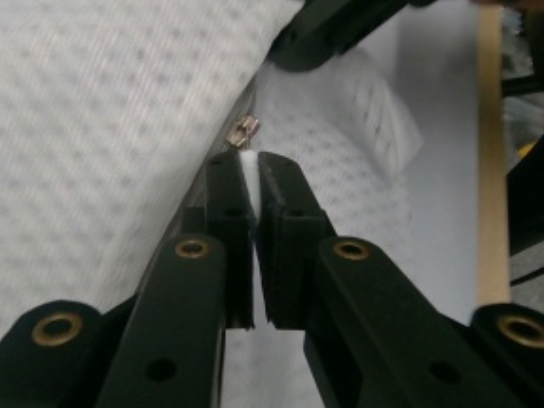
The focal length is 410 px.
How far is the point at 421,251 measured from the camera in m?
0.18

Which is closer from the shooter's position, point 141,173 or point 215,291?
point 215,291

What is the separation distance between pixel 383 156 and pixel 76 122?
0.12 m

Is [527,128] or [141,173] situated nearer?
[141,173]

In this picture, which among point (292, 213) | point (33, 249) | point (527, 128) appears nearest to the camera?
point (292, 213)

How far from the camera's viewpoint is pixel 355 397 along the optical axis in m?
0.07

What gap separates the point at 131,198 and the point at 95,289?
0.096 feet

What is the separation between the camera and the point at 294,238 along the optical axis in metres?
0.08

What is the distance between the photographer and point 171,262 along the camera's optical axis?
71 millimetres

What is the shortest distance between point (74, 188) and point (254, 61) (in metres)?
0.07

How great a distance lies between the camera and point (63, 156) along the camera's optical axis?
0.12 metres

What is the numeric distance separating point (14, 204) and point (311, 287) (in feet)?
0.30

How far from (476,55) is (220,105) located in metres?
0.19

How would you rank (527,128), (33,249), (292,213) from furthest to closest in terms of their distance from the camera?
(527,128) > (33,249) > (292,213)

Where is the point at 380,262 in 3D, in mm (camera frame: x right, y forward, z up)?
(18, 74, -10)

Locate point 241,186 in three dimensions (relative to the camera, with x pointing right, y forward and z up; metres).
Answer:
(-0.007, 0.094, 0.004)

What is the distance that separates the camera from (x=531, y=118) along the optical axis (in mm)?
1221

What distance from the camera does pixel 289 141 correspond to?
15.6 centimetres

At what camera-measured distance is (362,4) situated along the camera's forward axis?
0.397 ft

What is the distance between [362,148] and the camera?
167mm

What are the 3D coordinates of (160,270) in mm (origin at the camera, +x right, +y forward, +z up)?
(-19, 69, -11)

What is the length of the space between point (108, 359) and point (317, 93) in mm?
130

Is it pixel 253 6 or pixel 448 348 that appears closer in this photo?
pixel 448 348
